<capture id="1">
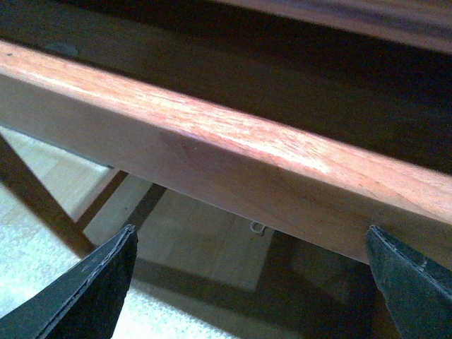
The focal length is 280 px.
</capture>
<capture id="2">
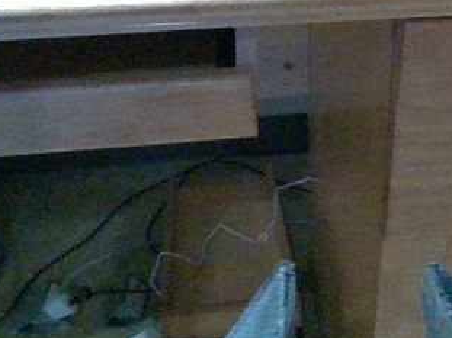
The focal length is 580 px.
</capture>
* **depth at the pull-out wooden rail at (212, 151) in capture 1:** 0.105 m
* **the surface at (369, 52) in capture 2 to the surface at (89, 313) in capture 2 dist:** 0.938 m
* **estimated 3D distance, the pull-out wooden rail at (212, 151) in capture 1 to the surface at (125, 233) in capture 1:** 0.042 m
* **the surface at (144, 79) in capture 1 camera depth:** 0.158 m
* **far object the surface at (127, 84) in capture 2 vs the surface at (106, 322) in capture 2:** The surface at (106, 322) in capture 2
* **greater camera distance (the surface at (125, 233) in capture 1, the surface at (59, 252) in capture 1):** The surface at (59, 252) in capture 1
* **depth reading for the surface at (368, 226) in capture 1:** 0.105 m
